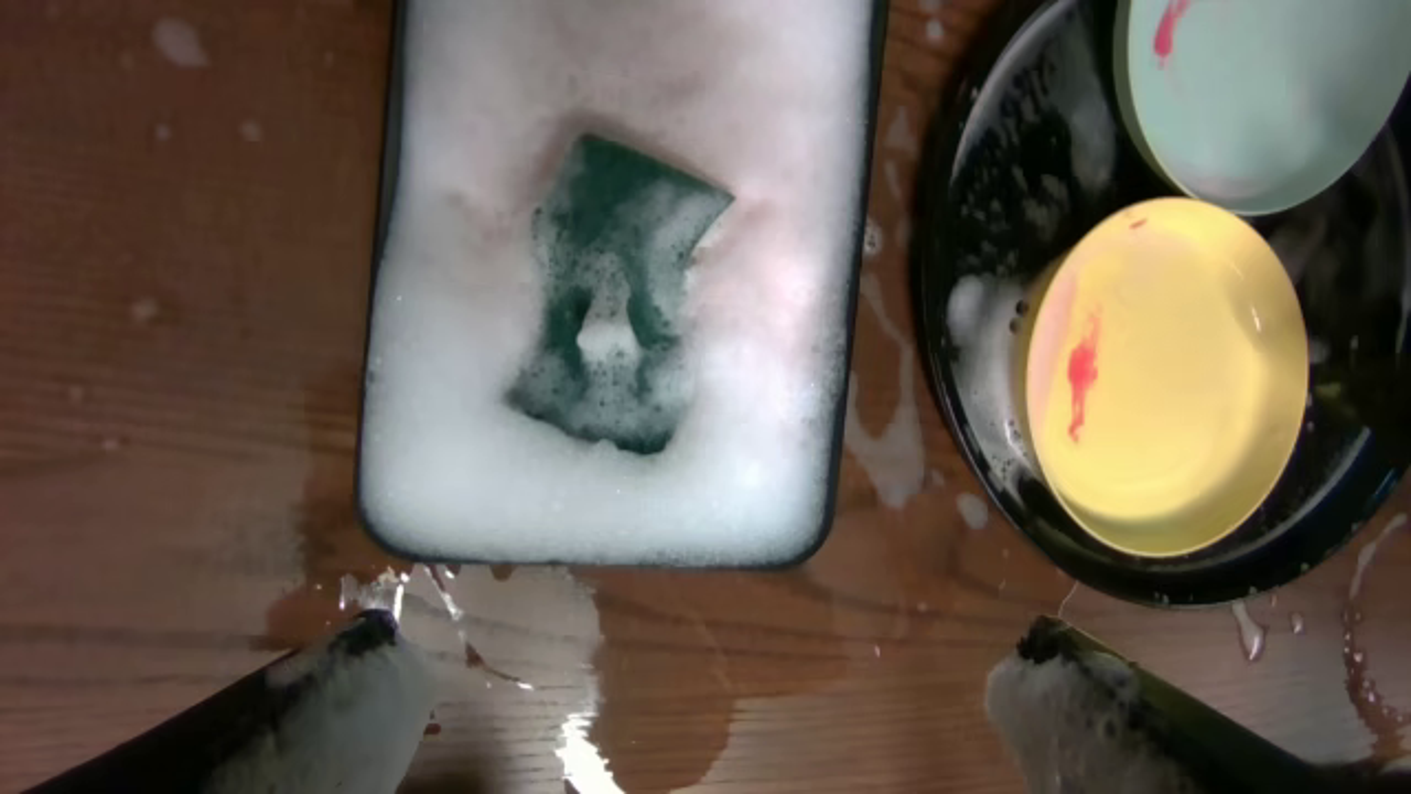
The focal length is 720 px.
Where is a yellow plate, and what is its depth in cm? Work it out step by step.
Pixel: (1169, 345)
Endpoints: (1166, 199), (1166, 554)
Span in the image = 554 - 199 = 355 px
True span ≈ 18.9 cm
Depth = focal length × true span / span in the image = 720 × 18.9 / 355 = 38.3 cm
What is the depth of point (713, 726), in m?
0.340
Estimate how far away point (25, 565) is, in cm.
26.3
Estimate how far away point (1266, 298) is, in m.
0.395
